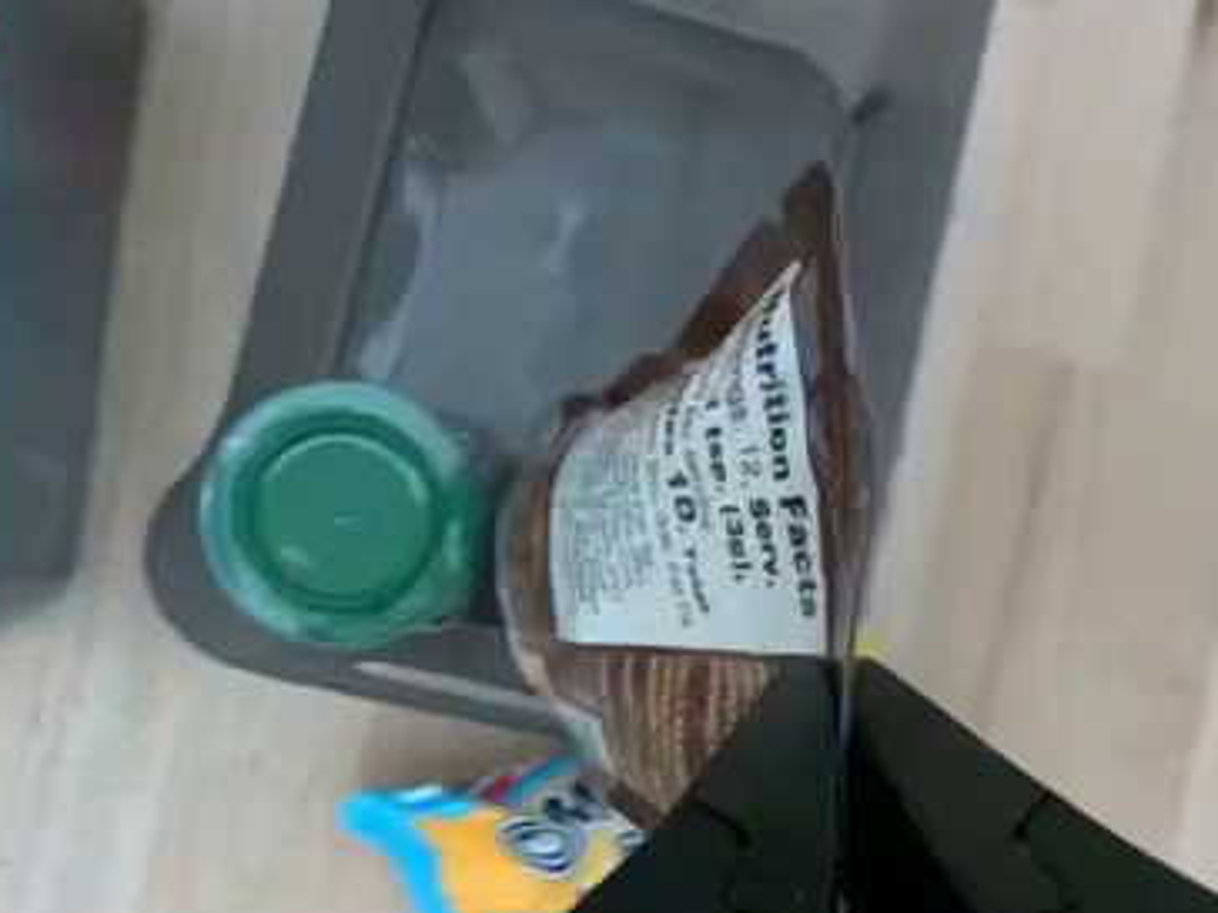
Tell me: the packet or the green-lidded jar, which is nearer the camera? The packet.
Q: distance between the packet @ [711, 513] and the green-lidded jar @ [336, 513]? 8.5cm.
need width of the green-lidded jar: 4.6cm.
